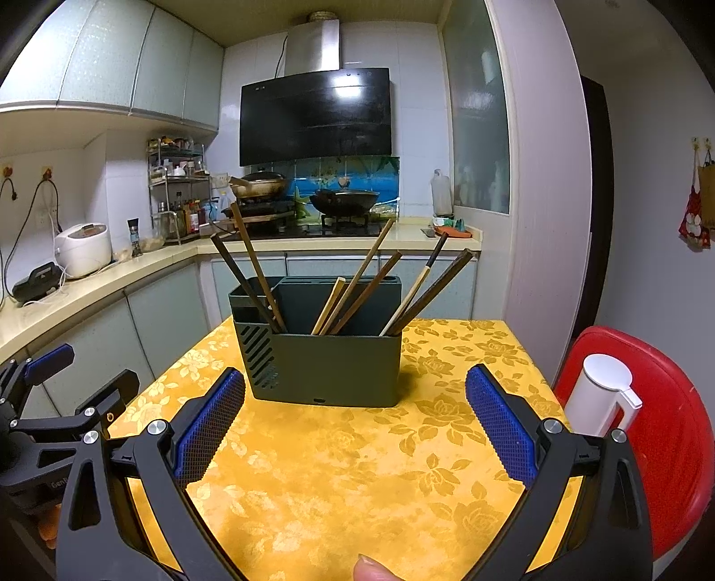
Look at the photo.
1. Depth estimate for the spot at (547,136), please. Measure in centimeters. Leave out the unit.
55.4
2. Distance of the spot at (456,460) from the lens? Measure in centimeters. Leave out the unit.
25.4
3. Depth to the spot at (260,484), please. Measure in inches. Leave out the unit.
9.0
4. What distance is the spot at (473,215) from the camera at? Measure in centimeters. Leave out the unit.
103.9
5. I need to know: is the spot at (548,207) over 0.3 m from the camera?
yes
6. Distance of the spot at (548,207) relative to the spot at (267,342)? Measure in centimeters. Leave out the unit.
79.8
